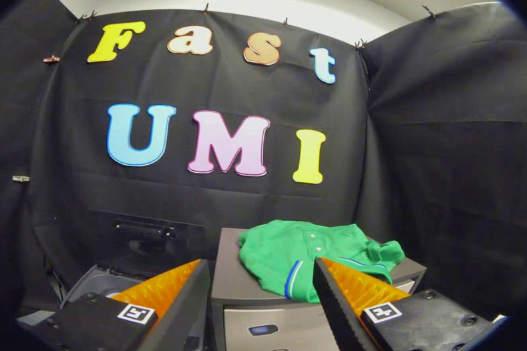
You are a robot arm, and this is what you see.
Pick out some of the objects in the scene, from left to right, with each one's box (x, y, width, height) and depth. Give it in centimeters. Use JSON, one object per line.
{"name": "black curtain", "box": [30, 10, 337, 274], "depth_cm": 96.2}
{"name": "yellow letter", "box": [87, 21, 59, 42], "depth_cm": 73.4}
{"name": "black monitor", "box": [90, 211, 115, 67], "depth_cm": 49.9}
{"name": "blue letter", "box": [107, 103, 69, 63], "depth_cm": 79.8}
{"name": "yellow letter", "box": [167, 26, 45, 29], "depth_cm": 88.7}
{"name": "purple letter", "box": [188, 110, 82, 67], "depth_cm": 98.8}
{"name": "green shirt", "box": [238, 220, 167, 83], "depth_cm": 37.6}
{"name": "yellow letter", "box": [243, 32, 39, 33], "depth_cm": 99.5}
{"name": "yellow letter", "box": [293, 129, 33, 55], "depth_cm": 108.2}
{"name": "blue letter", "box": [310, 48, 26, 36], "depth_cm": 109.9}

